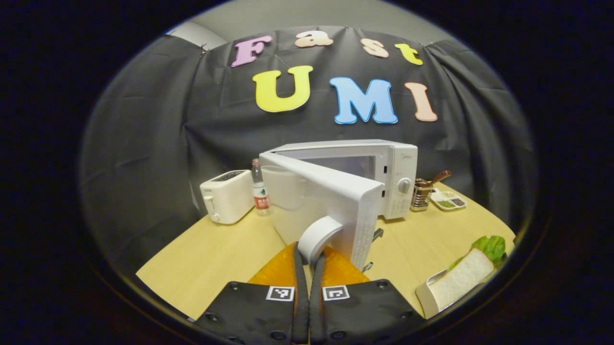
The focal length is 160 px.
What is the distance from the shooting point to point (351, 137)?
2.521 feet

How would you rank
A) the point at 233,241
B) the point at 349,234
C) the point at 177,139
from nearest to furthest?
the point at 349,234 → the point at 233,241 → the point at 177,139

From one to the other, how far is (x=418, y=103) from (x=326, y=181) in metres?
1.002

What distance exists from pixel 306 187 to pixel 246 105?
0.799 m

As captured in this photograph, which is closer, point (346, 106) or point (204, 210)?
point (346, 106)

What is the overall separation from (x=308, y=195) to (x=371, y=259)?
296 mm

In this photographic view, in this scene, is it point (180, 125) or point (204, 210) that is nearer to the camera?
point (180, 125)

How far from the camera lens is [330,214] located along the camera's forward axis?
5.20 inches

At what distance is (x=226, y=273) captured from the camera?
0.265m

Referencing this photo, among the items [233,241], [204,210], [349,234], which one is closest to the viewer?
[349,234]

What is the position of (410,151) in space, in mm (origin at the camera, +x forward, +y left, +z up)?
(359, -297, 76)

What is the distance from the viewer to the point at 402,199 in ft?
1.337

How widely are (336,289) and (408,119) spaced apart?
98.0 cm

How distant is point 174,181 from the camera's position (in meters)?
0.654

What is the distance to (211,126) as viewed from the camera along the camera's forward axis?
0.749 metres

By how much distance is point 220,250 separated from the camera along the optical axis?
0.352m

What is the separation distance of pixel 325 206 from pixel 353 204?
0.037 meters

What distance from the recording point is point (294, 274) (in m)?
0.083

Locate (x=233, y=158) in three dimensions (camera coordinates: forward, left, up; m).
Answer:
(0.804, 0.415, 0.105)

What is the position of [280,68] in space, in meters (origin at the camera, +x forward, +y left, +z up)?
(0.681, 0.149, 0.704)

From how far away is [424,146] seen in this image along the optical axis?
0.715m

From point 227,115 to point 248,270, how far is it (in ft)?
2.797

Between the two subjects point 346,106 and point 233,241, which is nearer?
point 233,241
